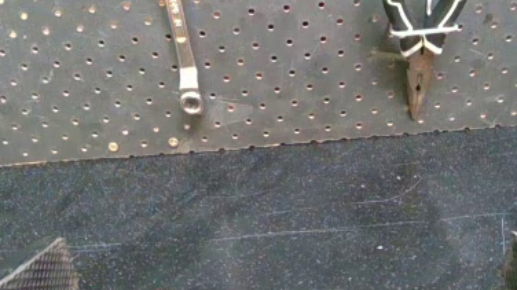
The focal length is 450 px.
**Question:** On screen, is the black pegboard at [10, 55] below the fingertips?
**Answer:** no

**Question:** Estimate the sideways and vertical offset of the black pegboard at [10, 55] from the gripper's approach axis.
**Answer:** left by 22.2 cm, down by 5.0 cm

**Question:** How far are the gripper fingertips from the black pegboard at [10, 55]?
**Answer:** 32.9 cm

